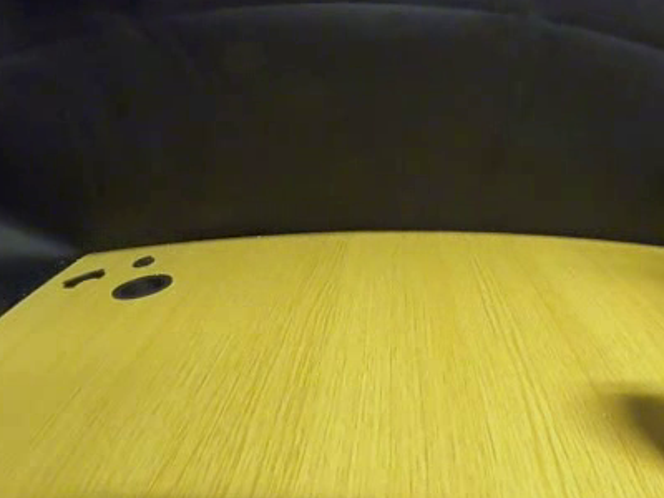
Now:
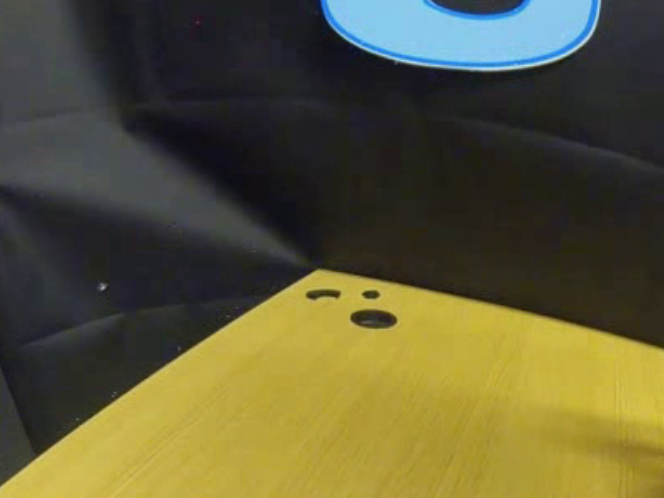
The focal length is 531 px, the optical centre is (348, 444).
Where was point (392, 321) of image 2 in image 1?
[166, 283]
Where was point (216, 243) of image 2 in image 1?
out of view
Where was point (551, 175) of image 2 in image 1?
[318, 50]
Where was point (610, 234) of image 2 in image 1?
[414, 105]
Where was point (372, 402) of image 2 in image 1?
[136, 388]
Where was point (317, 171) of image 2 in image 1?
[39, 134]
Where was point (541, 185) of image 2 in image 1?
[309, 65]
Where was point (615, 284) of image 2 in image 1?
[439, 167]
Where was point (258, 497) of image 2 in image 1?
out of view
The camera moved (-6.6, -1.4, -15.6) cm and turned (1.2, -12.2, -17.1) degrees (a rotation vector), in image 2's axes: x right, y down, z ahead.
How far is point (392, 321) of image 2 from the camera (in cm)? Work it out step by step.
Match in image 1: (166, 283)
Lens distortion: too large to triangulate
Depth ~ 61.2 cm
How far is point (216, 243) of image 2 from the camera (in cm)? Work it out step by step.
Match in image 1: out of view, so can't triangulate
Depth ~ 67.8 cm
